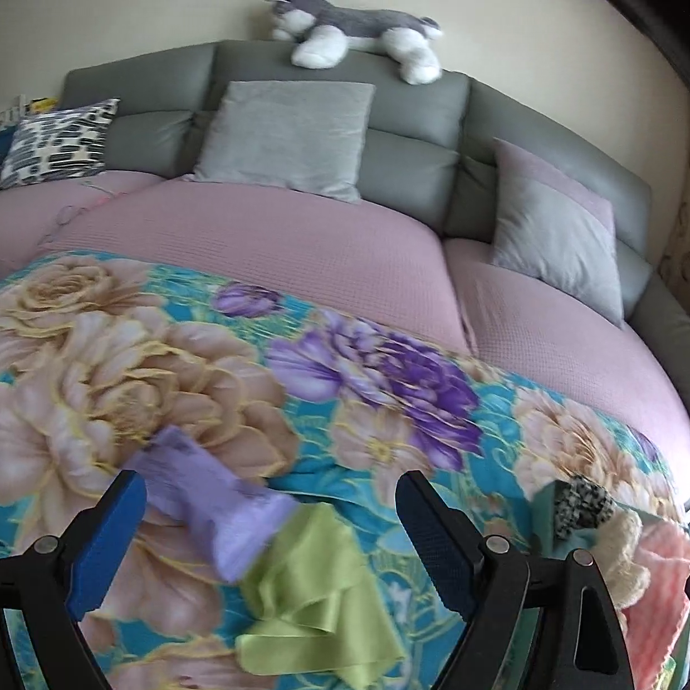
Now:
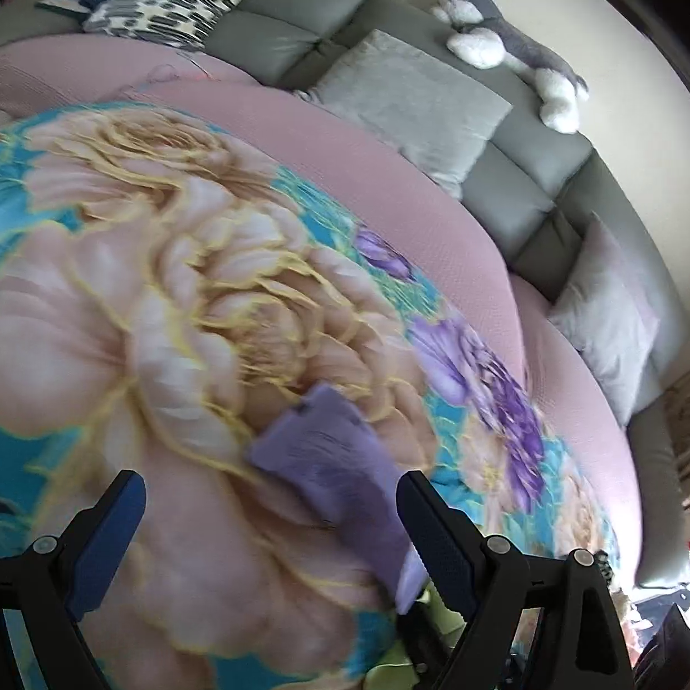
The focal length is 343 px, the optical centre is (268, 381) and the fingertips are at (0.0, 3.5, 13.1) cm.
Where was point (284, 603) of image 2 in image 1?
[155, 581]
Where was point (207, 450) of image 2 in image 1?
[95, 489]
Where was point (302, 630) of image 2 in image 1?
[171, 601]
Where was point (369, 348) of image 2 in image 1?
[219, 388]
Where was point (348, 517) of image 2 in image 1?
[185, 516]
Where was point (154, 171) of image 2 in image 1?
[55, 321]
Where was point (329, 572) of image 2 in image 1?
[187, 556]
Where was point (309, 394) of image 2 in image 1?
[158, 438]
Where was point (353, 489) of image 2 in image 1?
[181, 496]
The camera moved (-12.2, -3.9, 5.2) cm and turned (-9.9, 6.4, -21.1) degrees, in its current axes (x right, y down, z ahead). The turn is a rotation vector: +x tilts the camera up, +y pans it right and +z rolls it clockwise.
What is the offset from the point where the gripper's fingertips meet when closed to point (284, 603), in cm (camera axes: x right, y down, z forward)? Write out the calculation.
Same point in image 1: (155, 581)
Lens distortion: too large to triangulate
Estimated depth ~ 11.8 cm
Right of the camera ~ 0.6 cm
Down from the camera ~ 9.0 cm
From the fingertips = (right, down, depth) - fingertips = (0.6, 9.0, 11.8) - (0.0, 3.5, 13.1) = (0.6, 5.5, -1.3) cm
Between the fingers? no
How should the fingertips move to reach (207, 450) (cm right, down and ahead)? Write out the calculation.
Same point in image 1: (95, 489)
Lens distortion: too large to triangulate
Estimated depth ~ 13.7 cm
Right of the camera = (x - centre x) * depth / focal length = (207 - 268) * 13.7 / 343 = -2.4 cm
Down from the camera = (y - centre y) * depth / focal length = (450 - 381) * 13.7 / 343 = 2.8 cm
From the fingertips = (right, down, depth) - fingertips = (-2.4, 2.8, 13.7) - (0.0, 3.5, 13.1) = (-2.4, -0.7, 0.6) cm
Between the fingers? maybe
